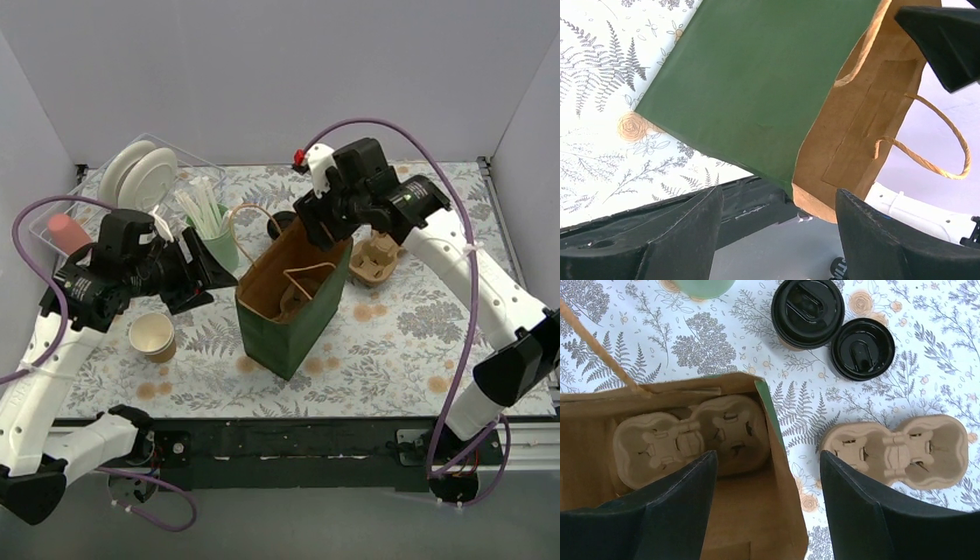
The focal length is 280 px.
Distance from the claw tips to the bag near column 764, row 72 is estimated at 9.9 cm.
